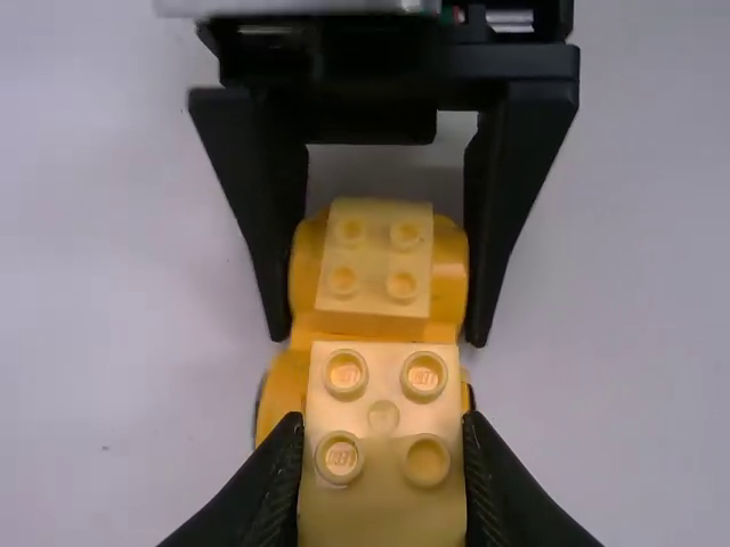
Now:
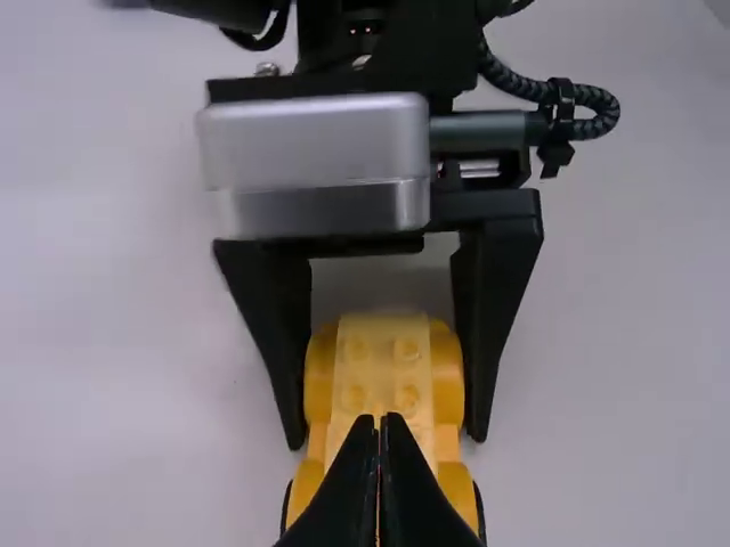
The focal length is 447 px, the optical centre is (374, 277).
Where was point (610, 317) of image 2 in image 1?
[636, 228]
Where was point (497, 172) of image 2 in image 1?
[531, 28]
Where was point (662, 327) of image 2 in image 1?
[693, 242]
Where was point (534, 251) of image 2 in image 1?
[564, 124]
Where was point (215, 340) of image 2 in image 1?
[205, 232]
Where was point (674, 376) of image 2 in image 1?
[700, 293]
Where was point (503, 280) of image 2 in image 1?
[523, 162]
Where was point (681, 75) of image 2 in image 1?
out of view
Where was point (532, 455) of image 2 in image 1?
[536, 364]
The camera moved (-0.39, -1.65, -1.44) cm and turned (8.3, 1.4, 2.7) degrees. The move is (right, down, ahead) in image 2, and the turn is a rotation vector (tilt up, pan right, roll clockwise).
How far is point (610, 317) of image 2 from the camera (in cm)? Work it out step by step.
Match in image 1: (636, 228)
Lens distortion: small
With the camera's turn undone = (636, 228) rotated by (-8.3, -1.4, -2.7) degrees = (619, 281)
Disparity in y = 281 - 317 = -36 px
Pixels from centre = 281 - 277 = 4 px
Depth = (focal length × move down - pixels from centre × move ahead) / disparity = (447 × (-1.65) - 4 × (-1.44)) / (-36) = (-737.55 - (-5.76)) / (-36) = -731.79 / (-36) = 20.3 cm
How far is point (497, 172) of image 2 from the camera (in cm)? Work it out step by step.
Match in image 1: (531, 28)
Lens distortion: small
With the camera's turn undone = (531, 28) rotated by (-8.3, -1.4, -2.7) degrees = (499, 102)
Disparity in y = 102 - 172 = -70 px
Pixels from centre = 102 - 277 = -175 px
Depth = (focal length × move down - pixels from centre × move ahead) / disparity = (447 × (-1.65) - (-175) × (-1.44)) / (-70) = (-737.55 - 252) / (-70) = -989.55 / (-70) = 14.1 cm
